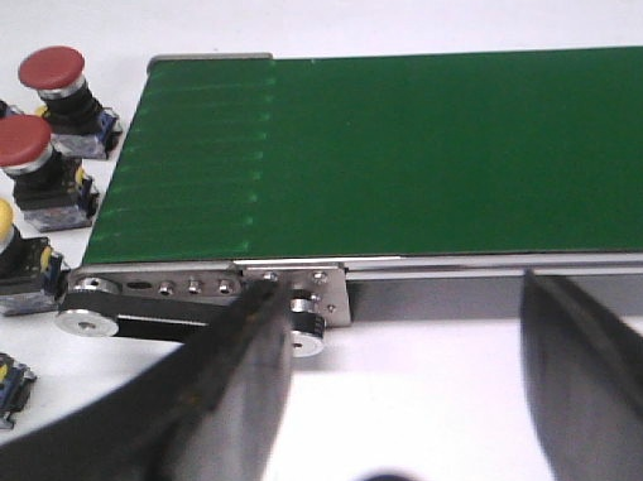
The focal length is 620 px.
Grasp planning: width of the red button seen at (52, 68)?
The red button seen at (52, 68) measures 3.7 cm across.

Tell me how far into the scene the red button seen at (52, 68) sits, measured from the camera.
The red button seen at (52, 68) appears at a camera distance of 38.0 cm.

